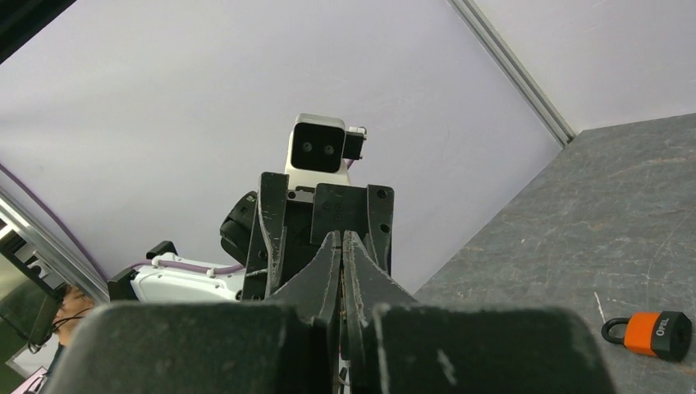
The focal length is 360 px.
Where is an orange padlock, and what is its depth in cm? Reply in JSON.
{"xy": [658, 332], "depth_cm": 33.1}
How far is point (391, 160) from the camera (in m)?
0.823
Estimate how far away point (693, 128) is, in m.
0.552
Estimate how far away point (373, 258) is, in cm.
21.9
